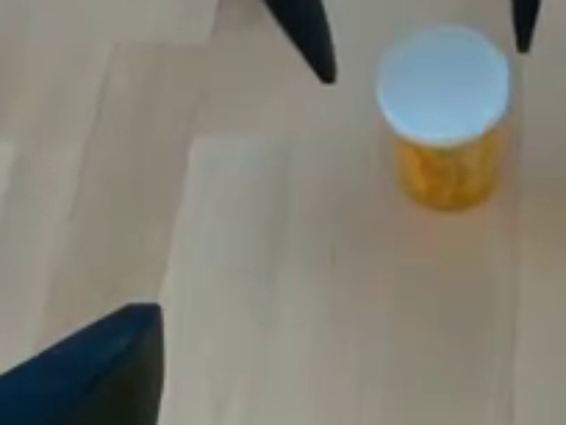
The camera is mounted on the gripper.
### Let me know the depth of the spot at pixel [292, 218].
Looks like 37 cm.

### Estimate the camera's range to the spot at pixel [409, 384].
Looks like 33 cm.

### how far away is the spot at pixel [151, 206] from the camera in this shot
39 cm, roughly.

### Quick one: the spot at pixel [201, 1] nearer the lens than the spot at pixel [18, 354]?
No

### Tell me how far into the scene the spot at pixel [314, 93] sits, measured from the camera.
The depth is 39 cm.

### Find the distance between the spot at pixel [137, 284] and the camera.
37 cm from the camera.

